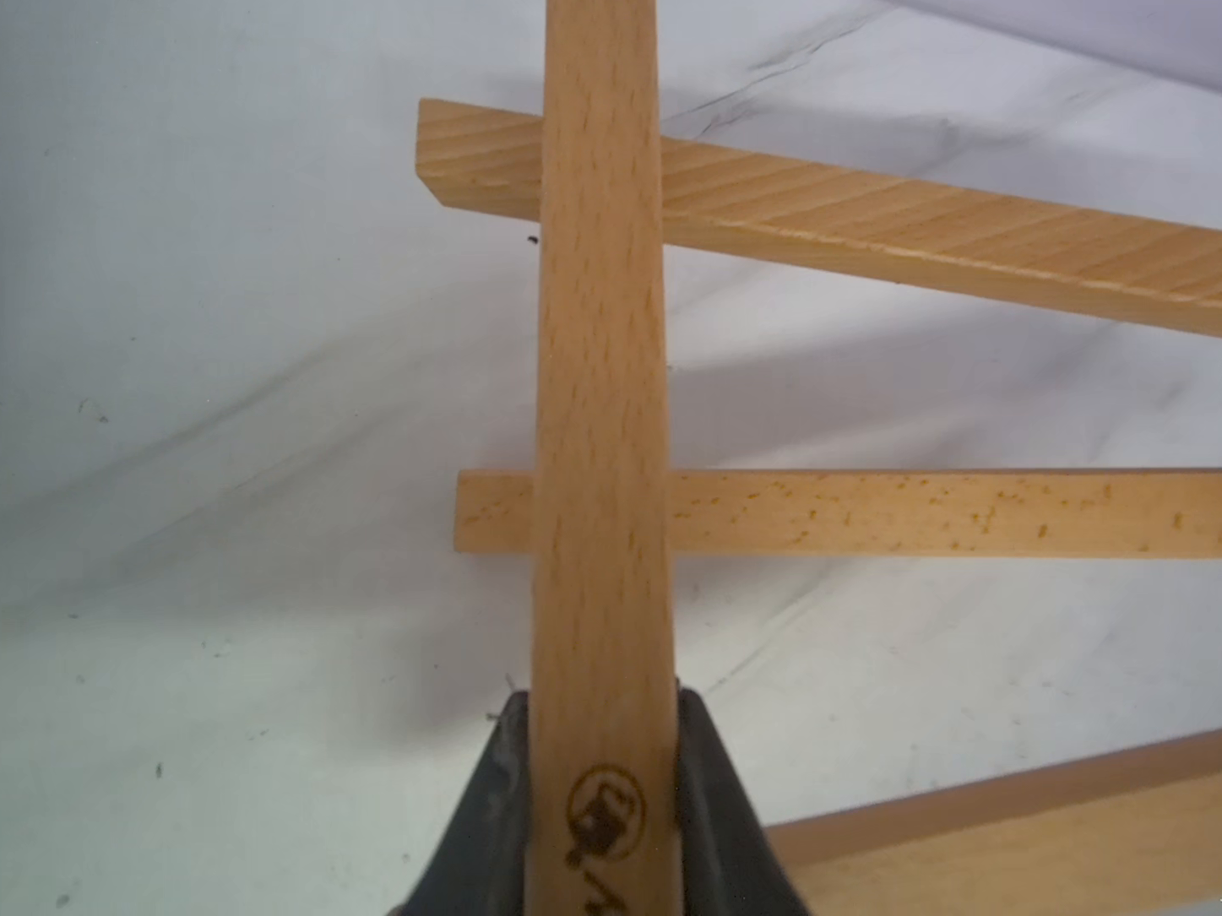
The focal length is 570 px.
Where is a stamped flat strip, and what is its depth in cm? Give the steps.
Pixel: (603, 343)
Edges: (536, 432), (669, 432)
Apparent size = 669 - 536 = 133 px
Physical size ≈ 2.0 cm
Distance = focal length × physical size / apparent size = 570 × 2.0 / 133 = 8.6 cm
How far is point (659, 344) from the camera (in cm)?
8.8
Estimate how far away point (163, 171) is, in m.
0.155
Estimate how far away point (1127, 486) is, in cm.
13.6
